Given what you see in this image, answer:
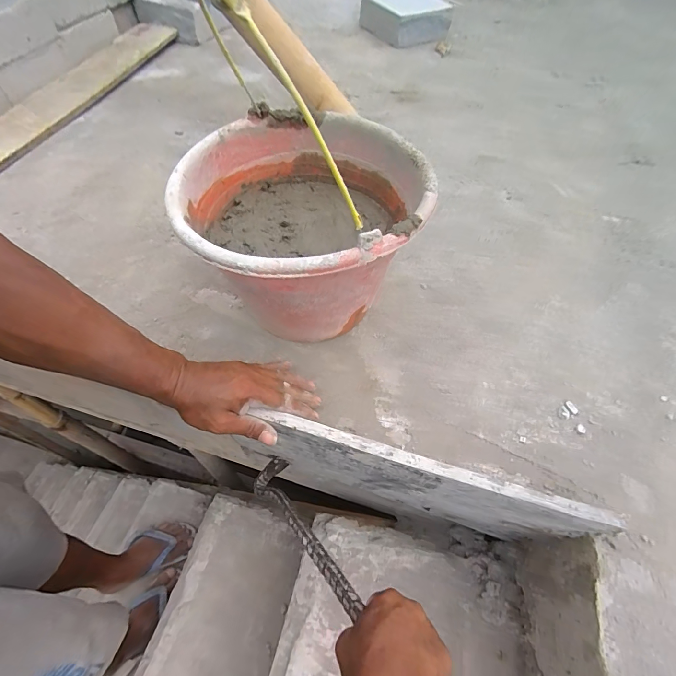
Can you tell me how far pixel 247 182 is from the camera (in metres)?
0.49

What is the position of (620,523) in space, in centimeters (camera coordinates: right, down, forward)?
(26.8, 17.6, 34.5)

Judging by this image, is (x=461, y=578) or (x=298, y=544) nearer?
(x=461, y=578)

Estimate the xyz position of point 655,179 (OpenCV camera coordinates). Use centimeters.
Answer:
(66.7, -33.3, 76.2)

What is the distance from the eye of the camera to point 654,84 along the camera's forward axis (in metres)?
0.95

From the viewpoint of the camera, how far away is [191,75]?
947 millimetres

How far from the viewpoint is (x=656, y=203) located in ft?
2.38

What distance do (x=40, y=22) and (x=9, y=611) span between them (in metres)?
1.10

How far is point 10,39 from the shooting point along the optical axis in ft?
2.42

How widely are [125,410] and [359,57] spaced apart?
1119 mm

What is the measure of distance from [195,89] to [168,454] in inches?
59.74

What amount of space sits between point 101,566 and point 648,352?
3.730ft

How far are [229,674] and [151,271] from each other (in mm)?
721

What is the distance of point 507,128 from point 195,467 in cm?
178.1

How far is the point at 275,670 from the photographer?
510mm

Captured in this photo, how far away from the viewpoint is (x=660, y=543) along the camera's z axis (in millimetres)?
386

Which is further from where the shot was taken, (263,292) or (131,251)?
(131,251)

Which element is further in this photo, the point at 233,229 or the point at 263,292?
the point at 233,229

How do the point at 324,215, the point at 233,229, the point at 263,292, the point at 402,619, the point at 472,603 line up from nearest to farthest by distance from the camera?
the point at 402,619 → the point at 263,292 → the point at 233,229 → the point at 324,215 → the point at 472,603

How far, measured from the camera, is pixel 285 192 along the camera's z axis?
0.50 m

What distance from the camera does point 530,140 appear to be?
0.81 m

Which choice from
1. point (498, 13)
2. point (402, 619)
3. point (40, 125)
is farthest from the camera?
point (498, 13)

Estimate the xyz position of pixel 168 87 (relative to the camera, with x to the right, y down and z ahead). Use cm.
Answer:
(-42.3, -62.6, 90.6)
